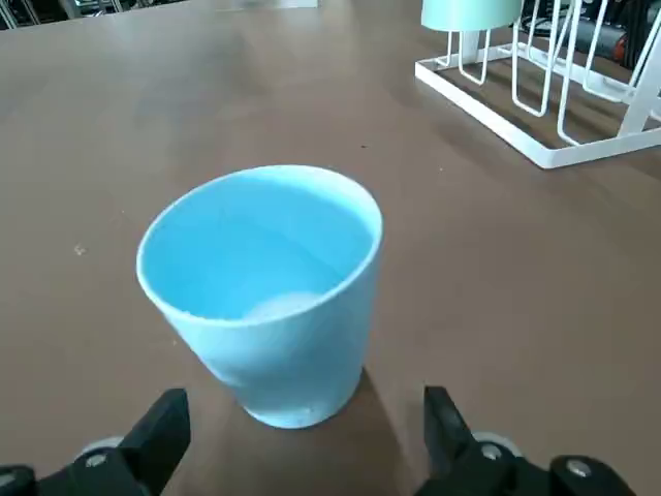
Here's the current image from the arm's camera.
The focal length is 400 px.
Prompt: In the image seen by the wrist camera, must the arm shift upward or downward to aim at the blue cup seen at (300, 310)?
Response: up

Prompt: Can you tell how far the blue cup is from the camera?
Response: roughly 10.3 cm

